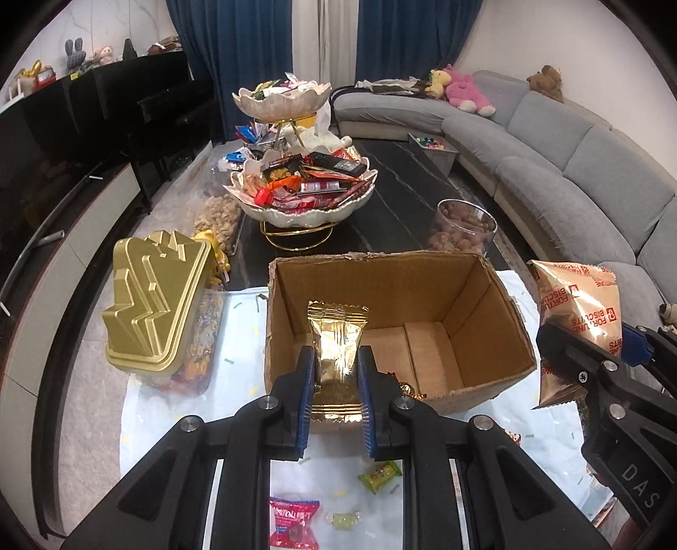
**Question:** Depth to the surface at (341, 170), please. (Unit: mm)
**Answer:** 452 mm

**Question:** Depth to the surface at (288, 119), please. (Unit: mm)
**Answer:** 401 mm

**Question:** Depth to the surface at (436, 95), please. (Unit: mm)
**Answer:** 1660 mm

